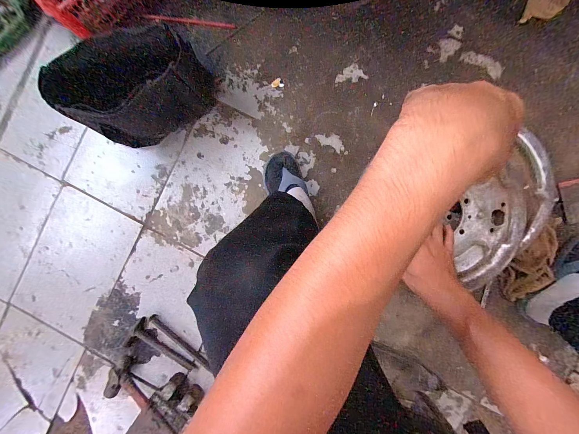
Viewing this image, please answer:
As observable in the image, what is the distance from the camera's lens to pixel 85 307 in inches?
27.89

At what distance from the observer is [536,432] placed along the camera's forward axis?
23.3cm

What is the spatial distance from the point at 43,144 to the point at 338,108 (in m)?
0.833

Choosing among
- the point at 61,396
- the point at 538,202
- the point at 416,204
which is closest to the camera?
the point at 416,204

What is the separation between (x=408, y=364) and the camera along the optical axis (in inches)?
25.35

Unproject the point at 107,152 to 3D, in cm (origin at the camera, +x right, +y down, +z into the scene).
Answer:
(-51.7, -18.4, 69.6)

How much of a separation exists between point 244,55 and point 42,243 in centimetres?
78.5

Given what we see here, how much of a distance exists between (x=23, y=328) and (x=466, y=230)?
3.873ft

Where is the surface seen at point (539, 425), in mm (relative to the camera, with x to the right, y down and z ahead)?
(238, 198, 233)

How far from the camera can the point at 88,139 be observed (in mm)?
684

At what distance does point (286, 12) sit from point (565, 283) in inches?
37.37

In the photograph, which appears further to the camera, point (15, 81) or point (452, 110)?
point (15, 81)

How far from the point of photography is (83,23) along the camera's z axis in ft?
1.858

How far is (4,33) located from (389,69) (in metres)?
1.026

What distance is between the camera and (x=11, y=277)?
69.4cm

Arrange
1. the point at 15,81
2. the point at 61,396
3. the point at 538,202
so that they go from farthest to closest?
1. the point at 61,396
2. the point at 15,81
3. the point at 538,202

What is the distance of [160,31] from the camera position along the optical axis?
64.3 cm

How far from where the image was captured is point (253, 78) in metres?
0.664

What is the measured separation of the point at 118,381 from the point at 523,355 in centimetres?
87.9

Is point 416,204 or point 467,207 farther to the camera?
point 467,207

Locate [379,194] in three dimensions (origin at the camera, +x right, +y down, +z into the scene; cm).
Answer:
(4.8, -1.2, 13.0)

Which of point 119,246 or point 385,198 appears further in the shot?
point 119,246

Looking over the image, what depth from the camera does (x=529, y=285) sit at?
602 mm
